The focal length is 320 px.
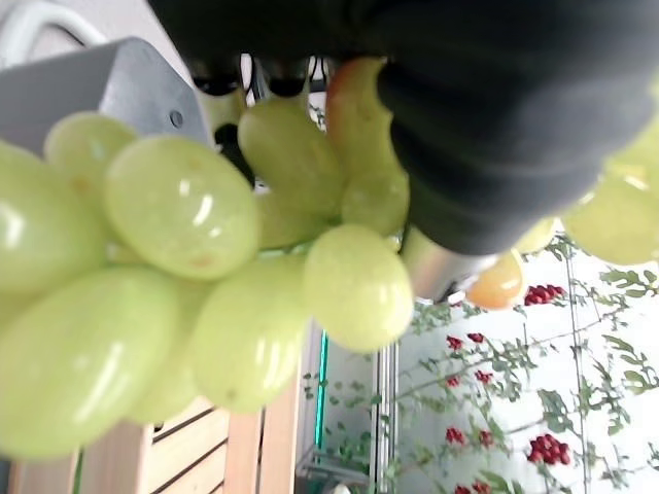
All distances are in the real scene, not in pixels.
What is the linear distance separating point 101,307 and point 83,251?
1.2cm

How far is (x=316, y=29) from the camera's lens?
0.227 ft

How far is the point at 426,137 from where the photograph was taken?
0.058 metres

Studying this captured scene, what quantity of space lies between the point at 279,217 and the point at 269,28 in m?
0.049

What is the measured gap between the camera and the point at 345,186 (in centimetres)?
10.0

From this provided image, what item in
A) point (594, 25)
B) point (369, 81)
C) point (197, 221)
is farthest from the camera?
point (369, 81)

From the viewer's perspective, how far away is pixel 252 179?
0.425 ft

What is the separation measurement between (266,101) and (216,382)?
0.288 ft

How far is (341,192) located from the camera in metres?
0.100

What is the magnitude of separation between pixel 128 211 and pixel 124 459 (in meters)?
0.187

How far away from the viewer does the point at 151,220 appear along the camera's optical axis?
0.210 feet

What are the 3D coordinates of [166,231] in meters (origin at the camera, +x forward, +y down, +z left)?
(0.064, -0.007, 0.034)

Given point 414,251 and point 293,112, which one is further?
point 293,112

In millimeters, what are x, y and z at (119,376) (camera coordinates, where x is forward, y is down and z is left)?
(63, 21, 42)

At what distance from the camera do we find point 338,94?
95 mm

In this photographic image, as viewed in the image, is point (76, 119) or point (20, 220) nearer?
point (20, 220)

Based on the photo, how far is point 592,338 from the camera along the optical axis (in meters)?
0.769

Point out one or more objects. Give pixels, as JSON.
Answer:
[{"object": "grapes", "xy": [186, 268]}]
